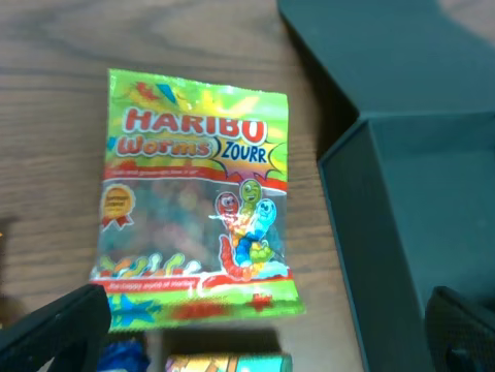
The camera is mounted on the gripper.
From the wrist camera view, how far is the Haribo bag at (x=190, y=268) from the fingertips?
Close to 134 millimetres.
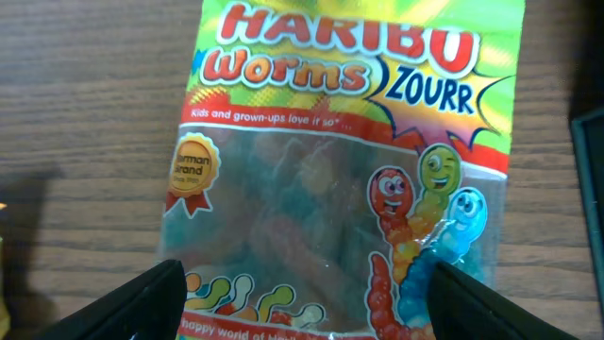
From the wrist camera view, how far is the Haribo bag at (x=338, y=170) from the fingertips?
Close to 39 millimetres.
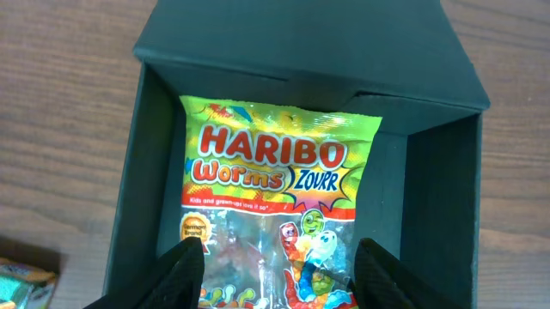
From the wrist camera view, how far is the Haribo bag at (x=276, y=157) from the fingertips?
Close to 110 millimetres.
